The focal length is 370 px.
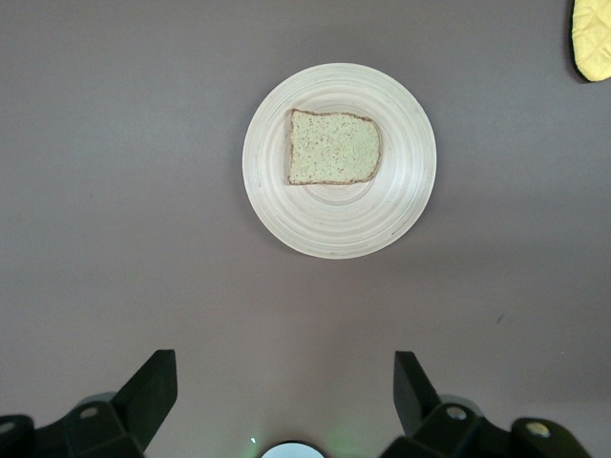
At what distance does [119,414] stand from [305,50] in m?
0.59

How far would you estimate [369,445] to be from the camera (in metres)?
0.72

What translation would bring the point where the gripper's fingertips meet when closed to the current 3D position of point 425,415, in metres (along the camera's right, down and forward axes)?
(0.047, -0.006, -0.050)

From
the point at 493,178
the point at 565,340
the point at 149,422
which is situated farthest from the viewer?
the point at 565,340

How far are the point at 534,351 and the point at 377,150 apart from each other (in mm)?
476

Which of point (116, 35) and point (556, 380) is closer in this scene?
point (116, 35)

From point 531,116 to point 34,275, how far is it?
89.5cm

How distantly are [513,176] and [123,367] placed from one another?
30.59 inches

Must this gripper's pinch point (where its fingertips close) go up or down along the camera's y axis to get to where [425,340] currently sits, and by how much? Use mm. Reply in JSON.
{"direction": "down", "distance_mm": 134}

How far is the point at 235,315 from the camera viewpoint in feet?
2.19

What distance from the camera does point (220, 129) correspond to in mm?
609

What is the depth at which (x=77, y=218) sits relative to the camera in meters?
0.64

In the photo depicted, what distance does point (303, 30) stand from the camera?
0.58 metres

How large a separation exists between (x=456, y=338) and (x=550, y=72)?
47.1 centimetres

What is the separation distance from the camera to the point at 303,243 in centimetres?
62.1

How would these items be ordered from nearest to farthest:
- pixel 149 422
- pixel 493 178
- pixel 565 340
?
pixel 149 422 < pixel 493 178 < pixel 565 340

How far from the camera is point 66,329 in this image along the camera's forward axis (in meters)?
0.68

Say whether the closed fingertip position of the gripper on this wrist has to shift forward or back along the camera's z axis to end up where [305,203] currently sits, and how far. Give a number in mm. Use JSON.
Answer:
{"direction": "forward", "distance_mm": 455}

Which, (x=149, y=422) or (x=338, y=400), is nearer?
(x=149, y=422)

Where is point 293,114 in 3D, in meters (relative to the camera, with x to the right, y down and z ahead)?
(-0.023, -0.183, 0.568)

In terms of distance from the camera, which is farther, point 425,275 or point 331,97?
point 425,275

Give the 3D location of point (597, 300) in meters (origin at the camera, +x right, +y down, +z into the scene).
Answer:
(0.518, 0.120, 0.658)

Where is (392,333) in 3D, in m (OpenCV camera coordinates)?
(0.154, 0.183, 0.673)

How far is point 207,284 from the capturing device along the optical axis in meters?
0.66

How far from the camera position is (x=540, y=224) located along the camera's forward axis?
0.63 meters

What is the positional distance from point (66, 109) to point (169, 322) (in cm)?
39.9

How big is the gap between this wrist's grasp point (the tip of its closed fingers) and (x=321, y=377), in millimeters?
567
